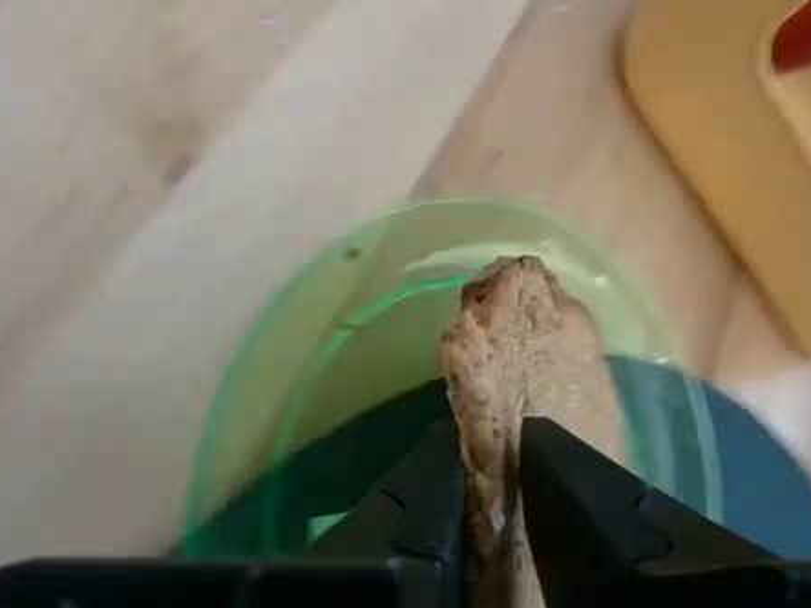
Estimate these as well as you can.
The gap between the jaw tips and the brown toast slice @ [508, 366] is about 0.013 m.
